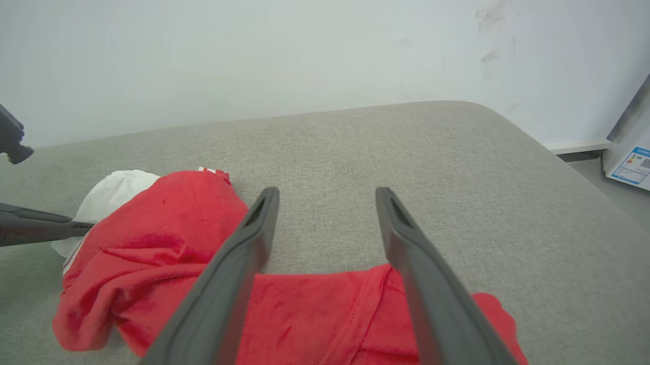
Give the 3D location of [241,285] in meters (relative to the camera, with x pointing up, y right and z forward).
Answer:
(-0.030, -0.023, 0.071)

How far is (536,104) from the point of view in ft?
2.109

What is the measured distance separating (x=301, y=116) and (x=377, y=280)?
0.332m

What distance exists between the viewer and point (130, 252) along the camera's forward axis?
0.576 feet

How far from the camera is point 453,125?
1.221 feet

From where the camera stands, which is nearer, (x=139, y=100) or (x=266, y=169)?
(x=266, y=169)

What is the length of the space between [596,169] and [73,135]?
4.979ft

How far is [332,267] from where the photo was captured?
0.686 feet

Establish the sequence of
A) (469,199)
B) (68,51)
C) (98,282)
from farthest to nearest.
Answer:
(68,51)
(469,199)
(98,282)

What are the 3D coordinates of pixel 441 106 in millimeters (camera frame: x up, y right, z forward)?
(129, 207, 436)

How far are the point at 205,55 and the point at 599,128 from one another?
1102mm

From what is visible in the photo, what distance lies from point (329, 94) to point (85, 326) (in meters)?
0.557

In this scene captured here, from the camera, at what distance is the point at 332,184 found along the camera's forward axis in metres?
0.281

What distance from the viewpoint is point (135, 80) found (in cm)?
54.3

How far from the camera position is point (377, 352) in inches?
6.18

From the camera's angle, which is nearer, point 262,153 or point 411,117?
point 262,153

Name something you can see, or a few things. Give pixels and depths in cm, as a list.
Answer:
- pale wall [254,50]: 52.1 cm

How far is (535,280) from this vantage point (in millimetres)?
190
